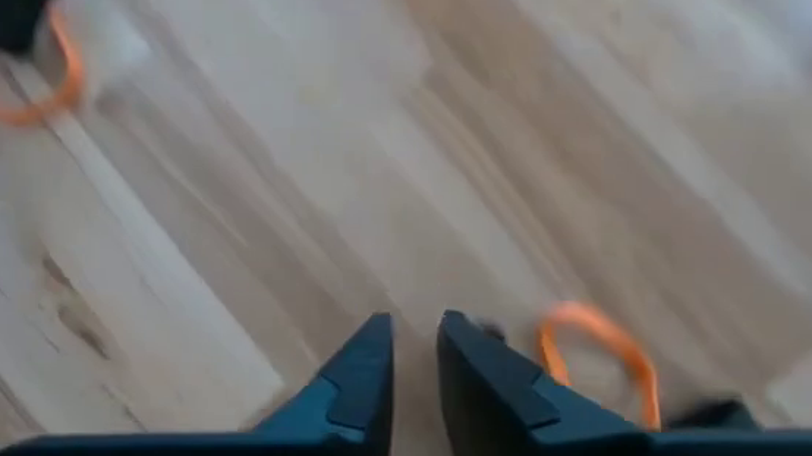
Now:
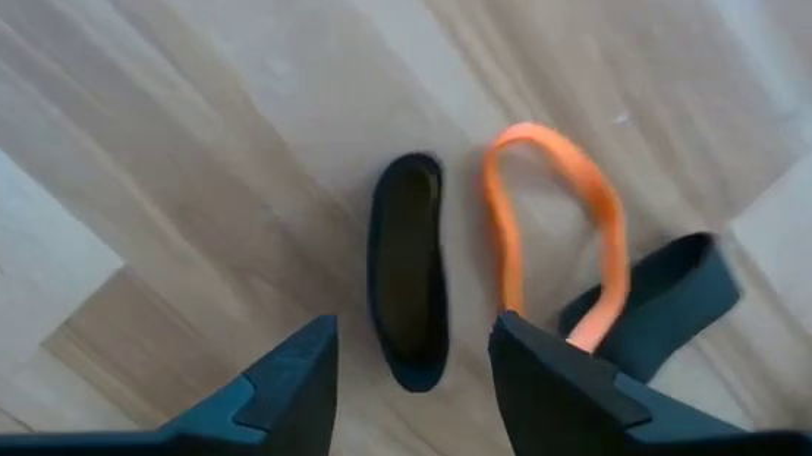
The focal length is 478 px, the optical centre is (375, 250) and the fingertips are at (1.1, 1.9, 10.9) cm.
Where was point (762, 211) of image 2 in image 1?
[802, 379]
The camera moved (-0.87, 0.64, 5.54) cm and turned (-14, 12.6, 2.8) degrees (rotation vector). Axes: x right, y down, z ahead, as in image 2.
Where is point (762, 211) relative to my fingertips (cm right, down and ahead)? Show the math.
In image 1: (802, 379)
Lens distortion: small
With the camera's turn undone = (802, 379) rotated by (14, -12.6, -2.8) degrees = (636, 234)
Disparity in x = 636 − 762 = -126 px
Pixels from centre = 636 − 375 = 261 px
Depth = (focal length × move right − pixels from centre × move ahead) ÷ disparity = (478 × (-0.87) − 261 × 5.54) ÷ (-126) = (-415.86 − 1445.94) ÷ (-126) = -1861.8 ÷ (-126) = 14.8 cm
Right of the camera ≈ 12.2 cm
Down from the camera ≈ -1.2 cm
From the fingertips = (right, down, depth) − fingertips = (12.2, -1.2, 14.8) − (1.1, 1.9, 10.9) = (11.1, -3.1, 3.9) cm
Between the fingers? no
